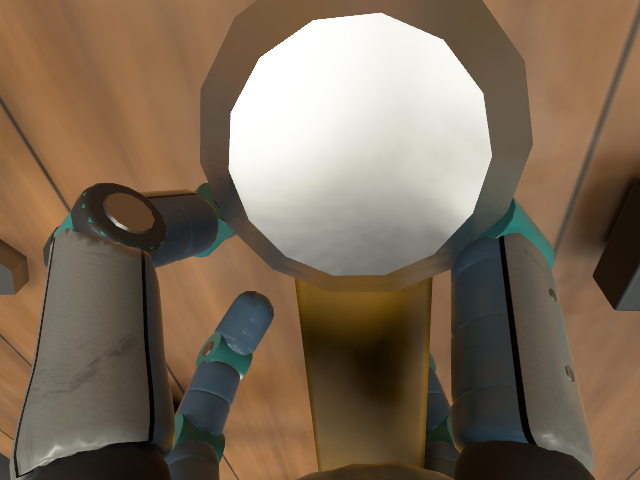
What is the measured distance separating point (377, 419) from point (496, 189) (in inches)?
2.40

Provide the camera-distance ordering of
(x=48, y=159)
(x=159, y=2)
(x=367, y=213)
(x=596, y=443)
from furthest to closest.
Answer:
(x=596, y=443) > (x=48, y=159) > (x=159, y=2) > (x=367, y=213)

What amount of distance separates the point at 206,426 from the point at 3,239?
23.2 cm

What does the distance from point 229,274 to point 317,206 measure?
0.647 feet

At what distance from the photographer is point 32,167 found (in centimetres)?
21.0

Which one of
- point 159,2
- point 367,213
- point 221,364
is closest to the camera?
point 367,213

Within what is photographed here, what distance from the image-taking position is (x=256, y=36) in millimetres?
54

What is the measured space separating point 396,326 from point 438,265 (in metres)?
0.02

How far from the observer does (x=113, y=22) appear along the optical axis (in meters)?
0.16

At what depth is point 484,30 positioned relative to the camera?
5.2cm

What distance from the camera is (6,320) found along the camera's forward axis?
309 mm

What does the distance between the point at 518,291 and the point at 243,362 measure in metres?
0.10

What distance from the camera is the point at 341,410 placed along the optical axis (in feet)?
0.30

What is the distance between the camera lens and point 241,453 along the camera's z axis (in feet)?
1.41

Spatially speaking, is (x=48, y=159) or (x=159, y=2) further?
(x=48, y=159)

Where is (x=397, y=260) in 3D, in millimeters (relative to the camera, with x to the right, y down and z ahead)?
(13, 3, 63)

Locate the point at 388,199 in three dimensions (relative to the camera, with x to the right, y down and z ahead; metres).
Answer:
(0.011, -0.006, 0.059)

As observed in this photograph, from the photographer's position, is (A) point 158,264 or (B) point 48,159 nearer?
(A) point 158,264

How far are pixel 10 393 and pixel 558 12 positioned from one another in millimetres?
544

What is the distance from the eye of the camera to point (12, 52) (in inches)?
6.74

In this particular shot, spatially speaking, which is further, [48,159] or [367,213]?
[48,159]

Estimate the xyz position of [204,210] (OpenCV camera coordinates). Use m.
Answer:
(-0.026, -0.007, 0.084)

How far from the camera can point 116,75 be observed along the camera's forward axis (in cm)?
17.3
